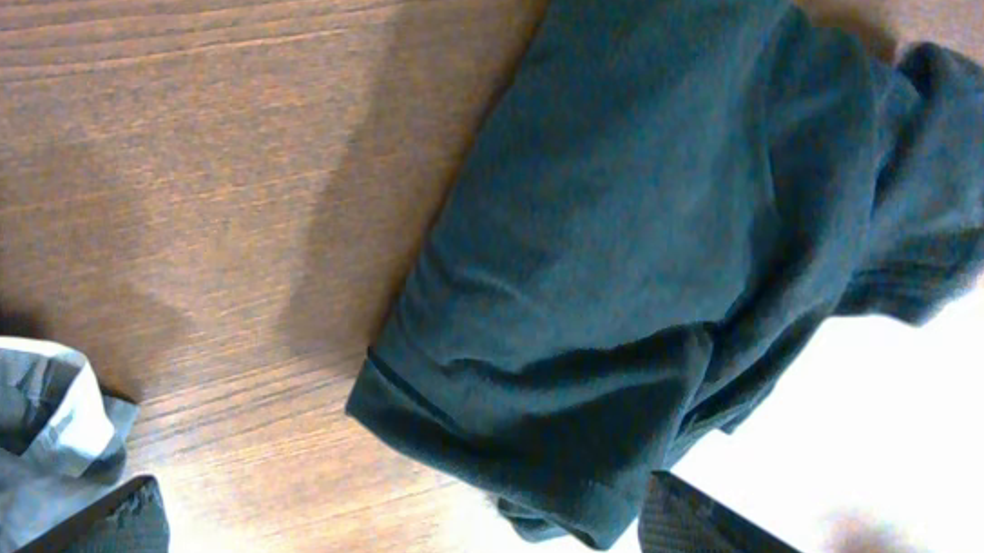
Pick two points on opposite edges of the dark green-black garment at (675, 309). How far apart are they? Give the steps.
Real span ≈ 23.4 cm
Opposite edges: (565, 530), (817, 27)
Span in pixels = √((817 - 565)² + (530 - 27)²) = 563 px
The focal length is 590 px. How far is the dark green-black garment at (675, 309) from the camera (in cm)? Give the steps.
Depth = focal length · real span / span in pixels = 590 · 23.4 / 563 = 24.5 cm
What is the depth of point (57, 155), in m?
0.225
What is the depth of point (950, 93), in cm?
25.6
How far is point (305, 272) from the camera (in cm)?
26.3
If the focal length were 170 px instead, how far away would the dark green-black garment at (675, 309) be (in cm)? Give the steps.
Depth = focal length · real span / span in pixels = 170 · 23.4 / 563 = 7.1 cm
